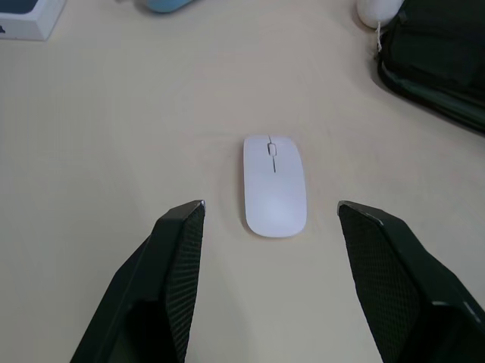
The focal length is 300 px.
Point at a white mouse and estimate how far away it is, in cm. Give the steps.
Location: (374, 11)
Opposite edges: (358, 14), (396, 14)
Apparent size = 396 - 358 = 38 px
Actual size ~ 5.0 cm
Distance from the camera = focal length * actual size / apparent size = 300 * 5.0 / 38 = 39.5 cm
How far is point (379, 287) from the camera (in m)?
0.072
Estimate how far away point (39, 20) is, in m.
0.356
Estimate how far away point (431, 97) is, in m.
0.340
